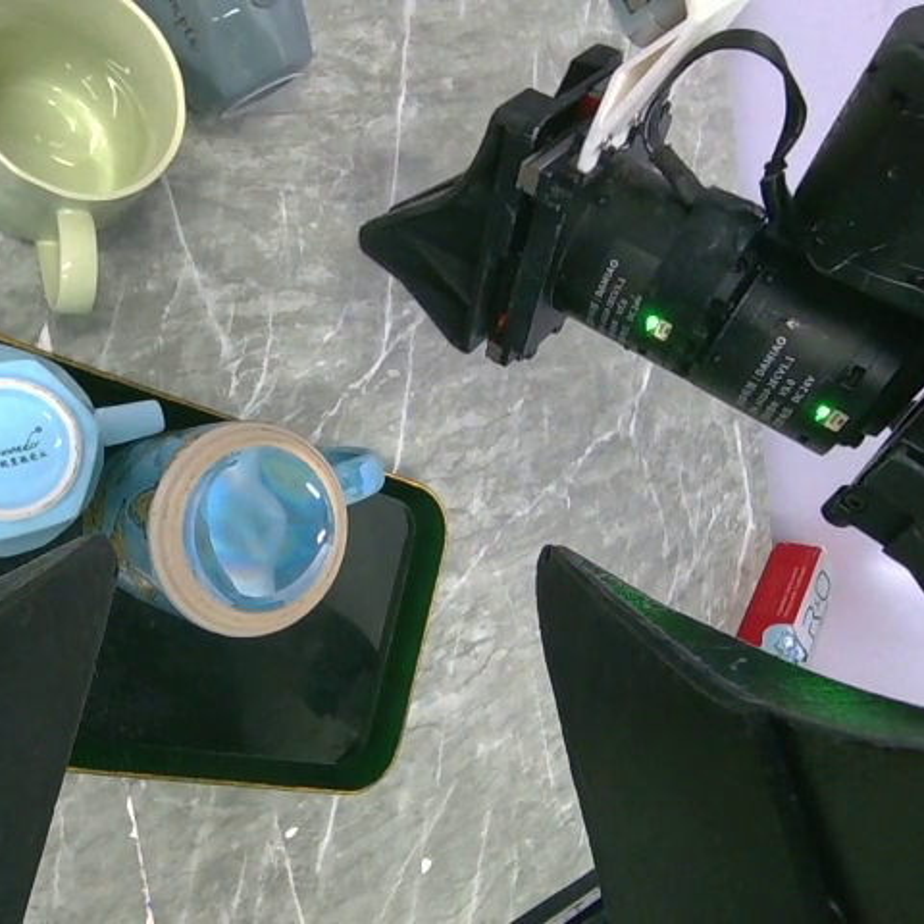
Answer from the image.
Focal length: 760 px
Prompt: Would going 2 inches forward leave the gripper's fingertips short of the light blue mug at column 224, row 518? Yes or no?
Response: yes

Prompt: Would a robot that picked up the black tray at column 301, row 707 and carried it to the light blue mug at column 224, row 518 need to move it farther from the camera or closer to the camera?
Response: closer

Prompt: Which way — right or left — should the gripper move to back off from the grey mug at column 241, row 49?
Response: right

